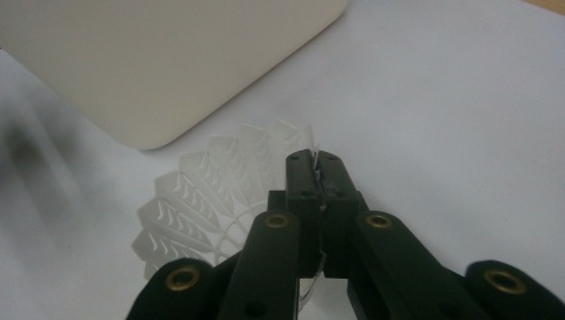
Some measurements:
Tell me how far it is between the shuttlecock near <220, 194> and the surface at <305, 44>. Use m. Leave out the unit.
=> 0.167
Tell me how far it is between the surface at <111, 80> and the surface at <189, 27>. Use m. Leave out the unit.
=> 0.052
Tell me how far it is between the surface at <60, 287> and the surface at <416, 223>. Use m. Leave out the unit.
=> 0.231
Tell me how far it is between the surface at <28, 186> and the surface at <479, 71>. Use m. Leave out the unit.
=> 0.368
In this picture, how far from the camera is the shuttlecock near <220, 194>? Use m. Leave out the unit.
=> 0.170
